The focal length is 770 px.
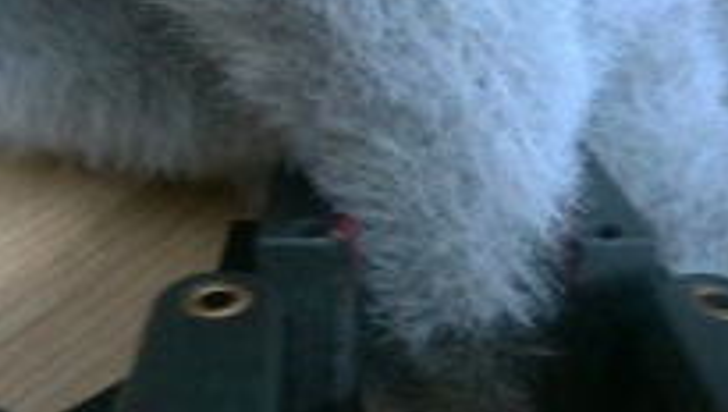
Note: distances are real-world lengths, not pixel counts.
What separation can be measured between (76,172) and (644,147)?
0.231 feet

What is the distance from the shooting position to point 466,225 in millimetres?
82

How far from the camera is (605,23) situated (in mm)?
93

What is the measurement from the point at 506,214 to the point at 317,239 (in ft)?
0.067

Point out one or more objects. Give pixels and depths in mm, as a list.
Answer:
- fuzzy fabric (452,264): 83 mm

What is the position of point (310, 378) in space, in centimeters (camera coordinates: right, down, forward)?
(-0.5, 1.7, 7.6)

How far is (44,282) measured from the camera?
0.104 meters

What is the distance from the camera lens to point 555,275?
8.3cm

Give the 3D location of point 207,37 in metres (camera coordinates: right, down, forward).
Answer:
(-0.017, -0.018, 0.082)

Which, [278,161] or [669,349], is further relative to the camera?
[278,161]

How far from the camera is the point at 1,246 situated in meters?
0.103

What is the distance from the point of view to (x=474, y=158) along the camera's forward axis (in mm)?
81

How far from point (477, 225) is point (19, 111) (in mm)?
54

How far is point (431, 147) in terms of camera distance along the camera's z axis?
8.1 centimetres

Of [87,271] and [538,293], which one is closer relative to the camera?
[538,293]

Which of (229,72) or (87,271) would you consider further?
(87,271)

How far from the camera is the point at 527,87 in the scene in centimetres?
8.3

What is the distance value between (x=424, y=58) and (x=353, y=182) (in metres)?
0.015
